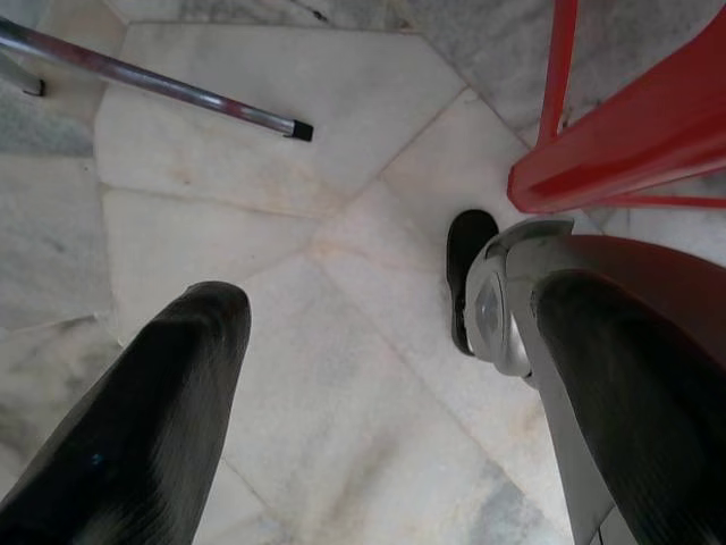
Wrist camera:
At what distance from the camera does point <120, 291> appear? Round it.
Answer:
about 66 cm
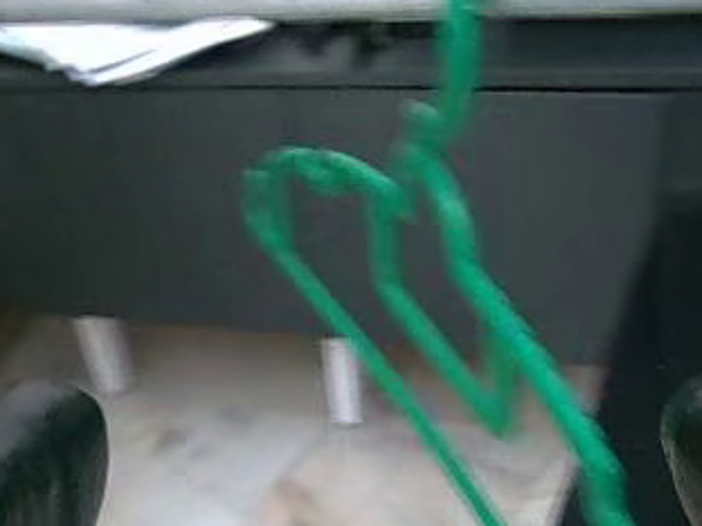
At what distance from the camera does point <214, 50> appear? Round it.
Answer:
about 101 cm
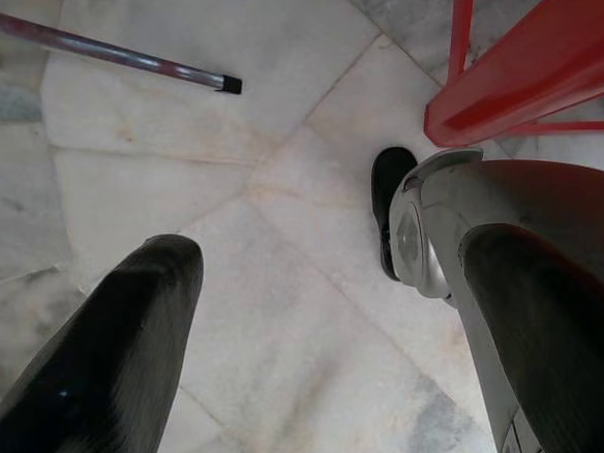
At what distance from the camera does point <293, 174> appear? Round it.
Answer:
about 62 cm
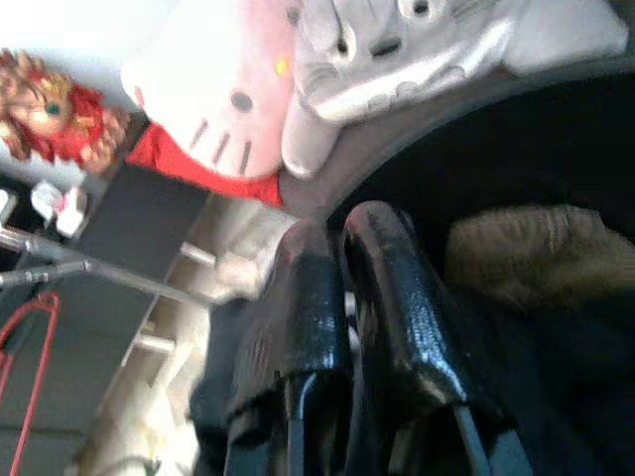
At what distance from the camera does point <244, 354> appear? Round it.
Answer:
about 7 cm
